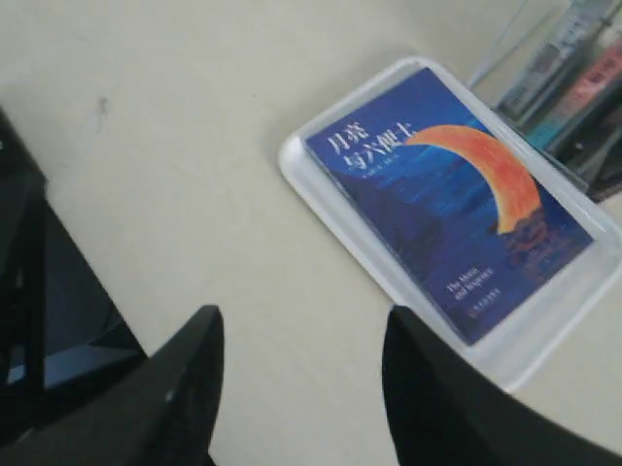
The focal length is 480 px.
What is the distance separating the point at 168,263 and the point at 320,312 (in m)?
0.13

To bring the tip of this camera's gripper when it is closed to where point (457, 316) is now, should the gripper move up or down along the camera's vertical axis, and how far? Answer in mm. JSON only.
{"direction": "down", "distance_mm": 48}

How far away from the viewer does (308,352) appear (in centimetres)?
36.1

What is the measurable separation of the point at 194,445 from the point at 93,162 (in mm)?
397

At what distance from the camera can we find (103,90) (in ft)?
1.45

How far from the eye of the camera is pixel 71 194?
0.40 meters

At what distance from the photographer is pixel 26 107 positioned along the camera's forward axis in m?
0.43

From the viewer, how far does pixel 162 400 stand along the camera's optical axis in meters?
0.07

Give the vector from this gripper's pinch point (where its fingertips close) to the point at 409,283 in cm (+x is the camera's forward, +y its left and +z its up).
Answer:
(26.2, -8.0, -2.5)

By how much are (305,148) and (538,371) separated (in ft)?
0.85

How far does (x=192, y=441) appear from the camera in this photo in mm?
64

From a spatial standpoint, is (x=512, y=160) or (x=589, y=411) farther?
(x=512, y=160)

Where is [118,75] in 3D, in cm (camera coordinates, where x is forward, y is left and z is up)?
(45.0, 17.8, 12.8)

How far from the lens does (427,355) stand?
0.09 m

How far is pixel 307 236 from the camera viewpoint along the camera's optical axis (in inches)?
15.73

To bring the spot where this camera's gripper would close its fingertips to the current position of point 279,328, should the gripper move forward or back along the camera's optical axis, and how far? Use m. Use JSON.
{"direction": "back", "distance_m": 0.018}

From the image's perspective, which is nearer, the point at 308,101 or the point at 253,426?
the point at 253,426

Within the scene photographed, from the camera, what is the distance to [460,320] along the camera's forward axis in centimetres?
36.7

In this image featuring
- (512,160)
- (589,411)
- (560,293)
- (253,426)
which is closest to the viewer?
(253,426)

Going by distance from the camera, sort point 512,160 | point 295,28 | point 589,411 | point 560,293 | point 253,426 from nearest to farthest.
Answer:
point 253,426 → point 589,411 → point 560,293 → point 512,160 → point 295,28

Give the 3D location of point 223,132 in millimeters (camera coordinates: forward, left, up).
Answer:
(434, 78, 73)

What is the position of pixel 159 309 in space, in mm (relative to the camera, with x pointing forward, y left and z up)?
(368, 114, -74)

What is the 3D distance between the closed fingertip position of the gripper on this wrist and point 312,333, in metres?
0.26

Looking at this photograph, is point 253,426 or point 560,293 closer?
point 253,426

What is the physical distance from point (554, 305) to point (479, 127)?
0.543ft

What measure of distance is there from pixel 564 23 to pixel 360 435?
389 millimetres

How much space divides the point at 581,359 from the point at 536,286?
0.06 m
